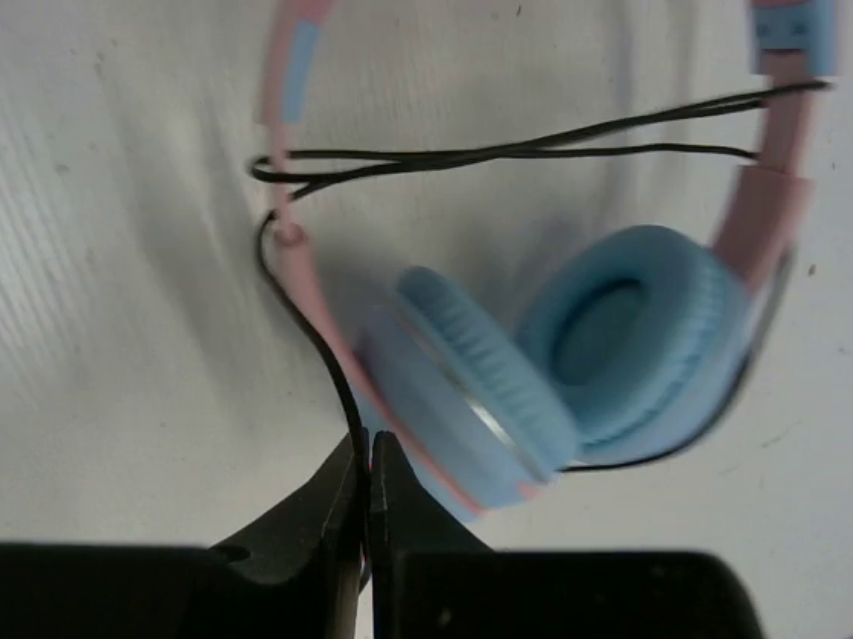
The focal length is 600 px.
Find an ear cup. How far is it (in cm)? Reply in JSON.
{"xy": [634, 331], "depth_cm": 19.0}
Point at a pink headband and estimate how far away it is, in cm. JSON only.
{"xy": [794, 29], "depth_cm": 18.2}
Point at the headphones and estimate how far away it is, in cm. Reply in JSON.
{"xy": [624, 362], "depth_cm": 18.7}
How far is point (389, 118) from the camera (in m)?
0.217
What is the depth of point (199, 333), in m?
0.222
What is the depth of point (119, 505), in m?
0.235
